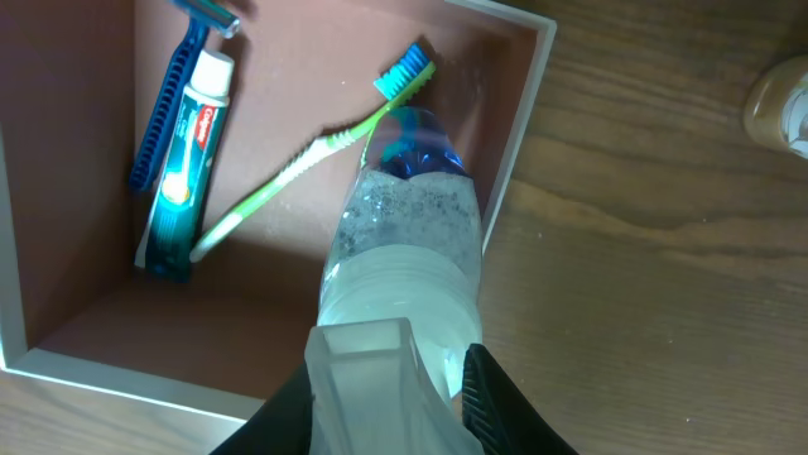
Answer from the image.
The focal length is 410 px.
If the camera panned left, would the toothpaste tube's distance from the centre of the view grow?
no
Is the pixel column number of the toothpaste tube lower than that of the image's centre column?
yes
